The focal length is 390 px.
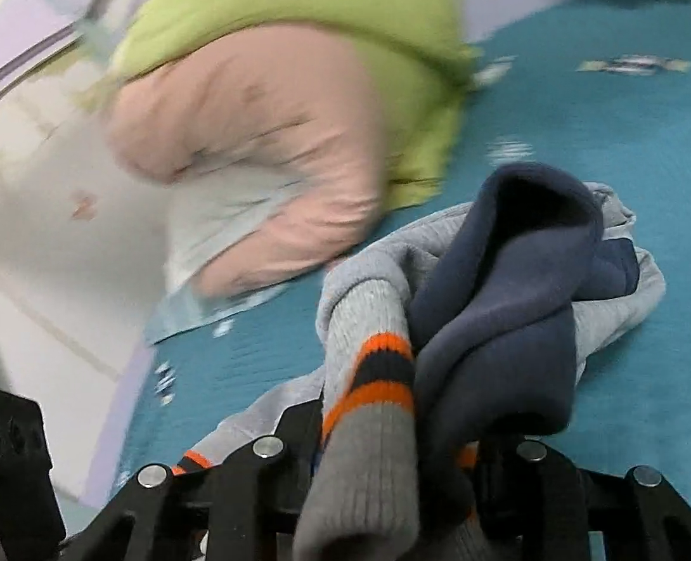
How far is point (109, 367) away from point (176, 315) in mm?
223

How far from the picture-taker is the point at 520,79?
1.987 ft

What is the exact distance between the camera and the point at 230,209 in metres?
0.612

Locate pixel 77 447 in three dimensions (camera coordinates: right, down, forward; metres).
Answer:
(-0.622, 0.370, 0.674)

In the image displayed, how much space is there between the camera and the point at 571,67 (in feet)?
1.710

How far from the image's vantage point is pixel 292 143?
468mm

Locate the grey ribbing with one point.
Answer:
[370,437]

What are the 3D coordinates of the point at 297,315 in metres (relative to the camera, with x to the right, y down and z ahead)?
(-0.077, 0.056, 0.618)

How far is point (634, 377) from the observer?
9.30 inches

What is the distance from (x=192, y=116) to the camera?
0.499m

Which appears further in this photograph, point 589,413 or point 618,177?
point 618,177

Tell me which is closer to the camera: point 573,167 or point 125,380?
point 573,167

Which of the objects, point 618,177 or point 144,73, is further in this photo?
point 144,73

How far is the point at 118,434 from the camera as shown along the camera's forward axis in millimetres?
761

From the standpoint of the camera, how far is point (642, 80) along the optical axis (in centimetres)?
39.0

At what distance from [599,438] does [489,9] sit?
926mm

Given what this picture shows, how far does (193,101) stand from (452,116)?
0.397m

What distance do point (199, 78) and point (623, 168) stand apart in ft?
1.854
